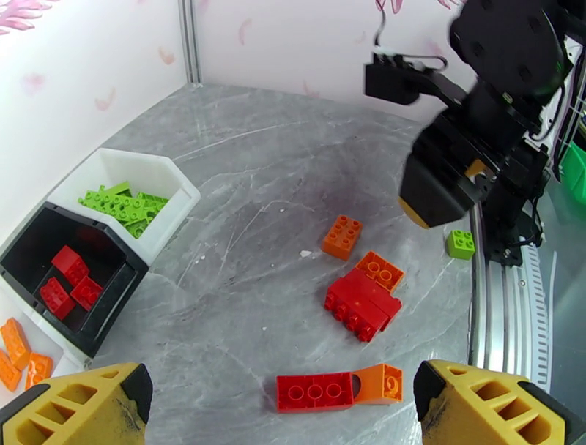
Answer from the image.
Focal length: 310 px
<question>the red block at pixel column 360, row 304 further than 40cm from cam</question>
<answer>No</answer>
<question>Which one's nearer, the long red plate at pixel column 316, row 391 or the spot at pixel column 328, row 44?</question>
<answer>long red plate at pixel column 316, row 391</answer>
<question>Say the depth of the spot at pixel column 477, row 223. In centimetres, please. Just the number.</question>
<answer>38.6</answer>
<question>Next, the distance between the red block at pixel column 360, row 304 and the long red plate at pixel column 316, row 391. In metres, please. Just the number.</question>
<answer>0.091</answer>
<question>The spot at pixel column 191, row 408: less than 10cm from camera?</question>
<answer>No</answer>
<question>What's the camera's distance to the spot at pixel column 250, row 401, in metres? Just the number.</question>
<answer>0.242</answer>
